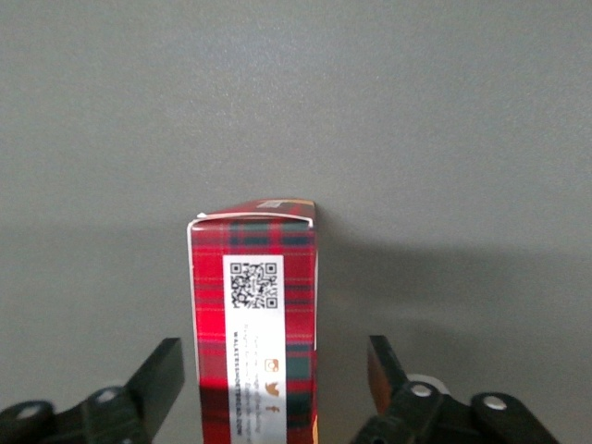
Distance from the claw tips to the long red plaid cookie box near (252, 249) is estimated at 7.1 centimeters.
